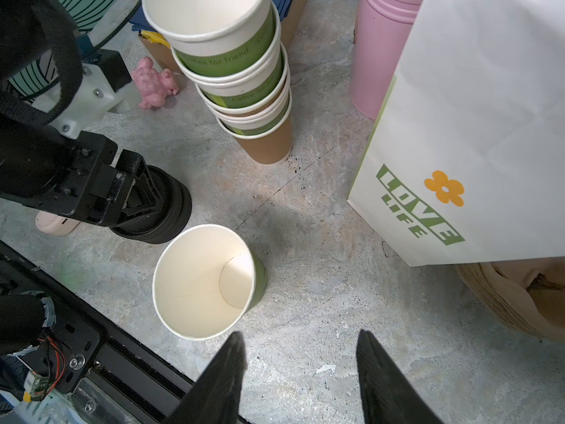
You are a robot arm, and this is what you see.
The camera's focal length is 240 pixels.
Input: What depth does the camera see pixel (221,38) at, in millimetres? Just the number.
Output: 152
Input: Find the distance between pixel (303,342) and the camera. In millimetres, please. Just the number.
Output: 277
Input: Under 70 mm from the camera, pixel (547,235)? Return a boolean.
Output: False
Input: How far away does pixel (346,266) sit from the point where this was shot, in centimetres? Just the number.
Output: 28.9
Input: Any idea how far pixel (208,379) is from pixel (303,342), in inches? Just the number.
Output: 9.1
